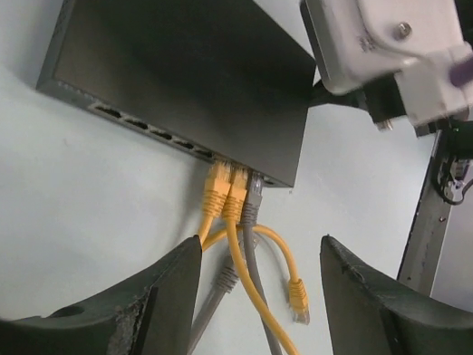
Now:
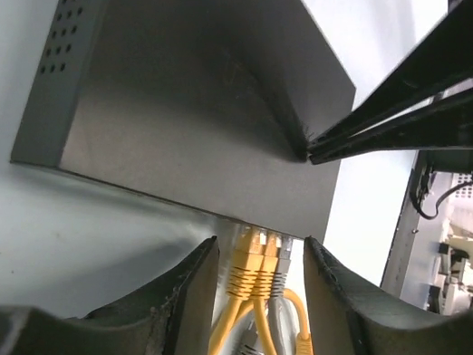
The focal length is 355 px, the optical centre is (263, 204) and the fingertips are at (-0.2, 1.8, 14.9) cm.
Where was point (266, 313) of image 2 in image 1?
[240, 239]
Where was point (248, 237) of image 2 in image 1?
[215, 166]
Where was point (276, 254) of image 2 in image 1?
[245, 186]
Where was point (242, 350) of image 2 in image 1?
[223, 270]
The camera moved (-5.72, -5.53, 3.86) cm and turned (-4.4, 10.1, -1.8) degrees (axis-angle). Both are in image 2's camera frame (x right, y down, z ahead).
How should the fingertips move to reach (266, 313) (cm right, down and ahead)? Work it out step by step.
Same point in image 1: (240, 239)
Lens distortion: small
Without the rotation = (240, 239) rotated by (4.4, -10.1, 1.8) degrees = (175, 210)
Shift in y = 210 - 313 = -103 px
Pixels from centre = 210 - 204 = 6 px
Depth = (focal length * move down - pixels from centre * move ahead) / shift = (355 * (-5.53) - 6 * 3.86) / (-103) = (-1963.15 - 23.16) / (-103) = -1986.31 / (-103) = 19.3 cm
Right of the camera = (x - centre x) * depth / focal length = (266 - 263) * 19.3 / 355 = 0.2 cm
Down from the camera = (y - centre y) * depth / focal length = (313 - 204) * 19.3 / 355 = 5.9 cm
Offset = (right, down, depth) - fingertips = (0.2, 5.9, 19.3) - (-0.2, 1.8, 14.9) = (0.4, 4.1, 4.4) cm
Is that point where the fingertips would close? no
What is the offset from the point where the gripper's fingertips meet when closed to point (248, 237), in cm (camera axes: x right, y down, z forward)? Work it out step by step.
Same point in image 1: (215, 166)
Lens distortion: small
Without the rotation = (215, 166) rotated by (4.4, -10.1, 1.8) degrees = (150, 133)
Shift in y = 133 - 237 = -104 px
Pixels from centre = 133 - 204 = -71 px
Depth = (focal length * move down - pixels from centre * move ahead) / shift = (355 * (-5.53) - (-71) * 3.86) / (-104) = (-1963.15 - (-274.06)) / (-104) = -1689.09 / (-104) = 16.2 cm
Right of the camera = (x - centre x) * depth / focal length = (248 - 263) * 16.2 / 355 = -0.7 cm
Down from the camera = (y - centre y) * depth / focal length = (237 - 204) * 16.2 / 355 = 1.5 cm
Offset = (right, down, depth) - fingertips = (-0.7, 1.5, 16.2) - (-0.2, 1.8, 14.9) = (-0.5, -0.3, 1.3) cm
Is that point where the fingertips would close? maybe
